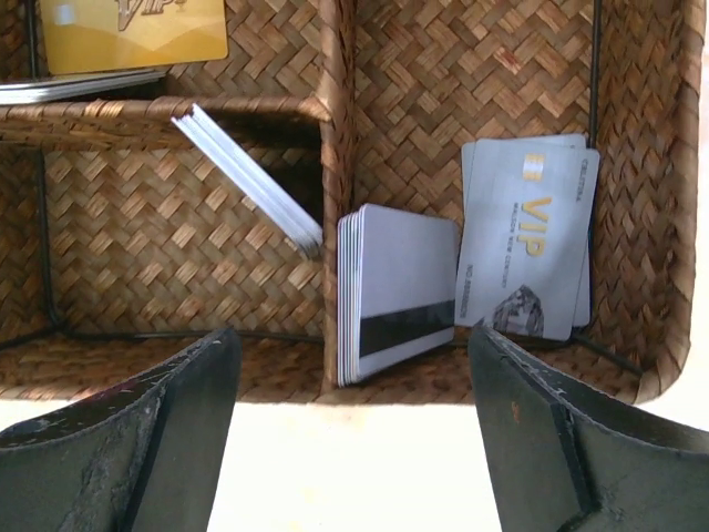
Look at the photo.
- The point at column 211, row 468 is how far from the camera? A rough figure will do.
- 12 cm.
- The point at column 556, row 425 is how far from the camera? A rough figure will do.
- 8 cm.
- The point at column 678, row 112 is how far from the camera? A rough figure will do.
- 14 cm.
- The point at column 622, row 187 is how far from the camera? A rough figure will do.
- 18 cm.
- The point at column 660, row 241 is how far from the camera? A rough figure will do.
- 15 cm.
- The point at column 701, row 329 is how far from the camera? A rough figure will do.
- 22 cm.
